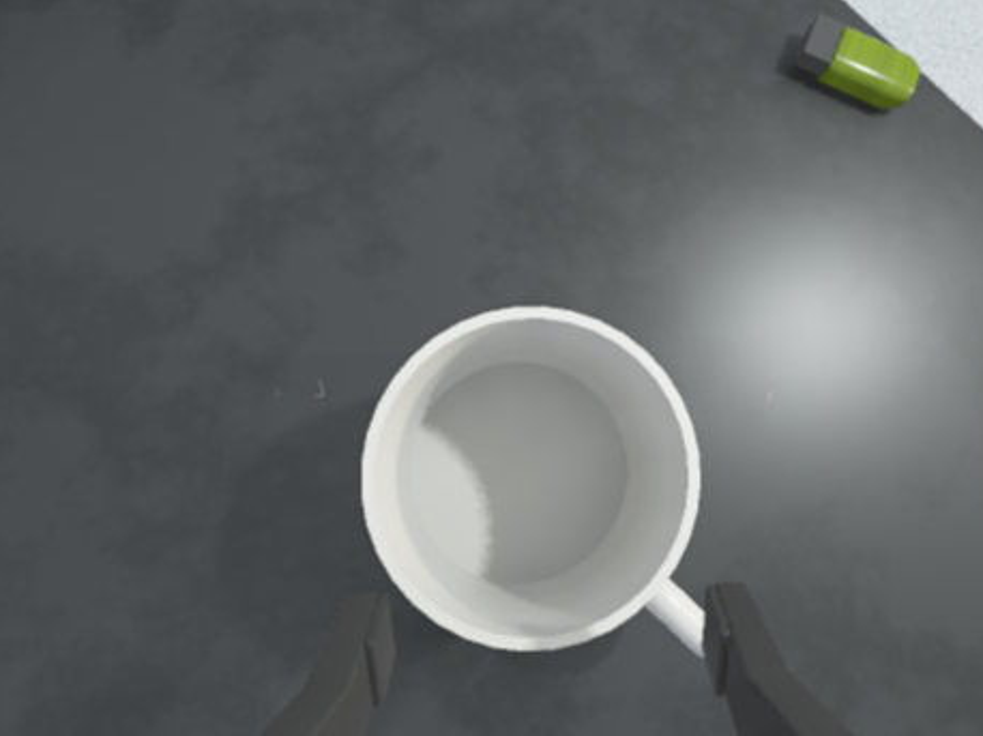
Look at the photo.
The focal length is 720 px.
**Question:** How much lateral travel brings the tool tip in line with the plug? Round it.
**Answer:** right: 5 inches

**Question:** State the lateral offset of the surface at [488, 170] with respect to the gripper tips. Round it.
**Answer:** left: 1 inch

**Question:** Camera view: the surface at [932, 453] left or right of the gripper?
**Answer:** right

